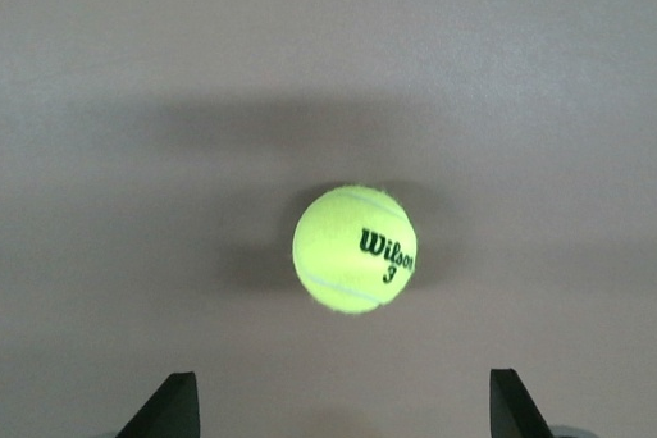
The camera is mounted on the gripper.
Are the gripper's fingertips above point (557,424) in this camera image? Yes.
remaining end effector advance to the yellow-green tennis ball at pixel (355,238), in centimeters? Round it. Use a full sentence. To be level with the yellow-green tennis ball at pixel (355,238), the gripper must still advance 9 cm.
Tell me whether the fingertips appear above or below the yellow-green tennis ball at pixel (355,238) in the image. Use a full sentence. In the image, the fingertips are below the yellow-green tennis ball at pixel (355,238).
